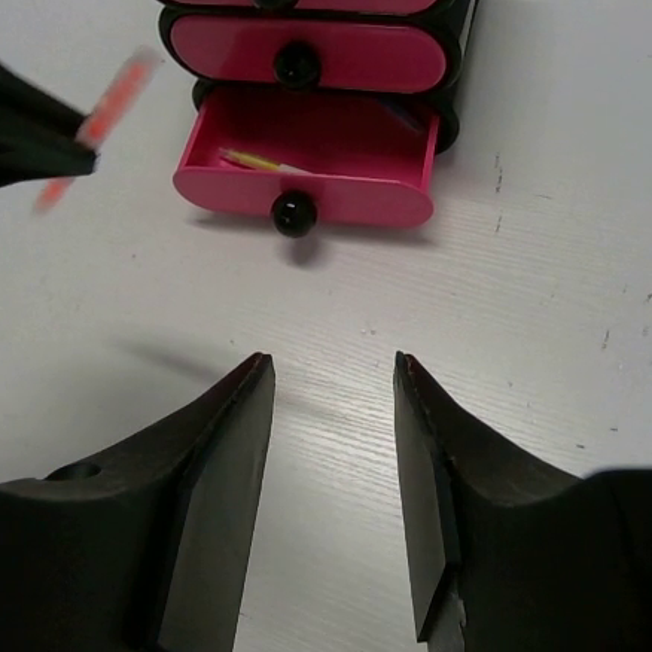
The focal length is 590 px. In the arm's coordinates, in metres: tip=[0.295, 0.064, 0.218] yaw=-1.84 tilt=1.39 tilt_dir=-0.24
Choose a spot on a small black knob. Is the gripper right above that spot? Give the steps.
Small black knob: pixel (295, 63)
Spot straight below the gripper: (393, 504)
Error right in the image ≈ -0.048 m
Error up in the image ≈ 0.240 m
Image right, in the arm's axes = (cos(yaw), sin(yaw)) = (cos(-1.84), sin(-1.84)) = (-0.266, -0.964)
Image up, in the arm's axes = (-sin(yaw), cos(yaw)) = (0.964, -0.266)
Move = error right * image right + error up * image up = -0.048 * (-0.266, -0.964) + 0.240 * (0.964, -0.266) = (0.244, -0.018) m
Goal = tip + move = (0.295, 0.064) + (0.244, -0.018) = (0.539, 0.046) m
Length of the move = sqrt(0.244^2 + (-0.018)^2) = 0.245 m
Lined up (within 0.02 m)? 0.245 >= 0.02, so no
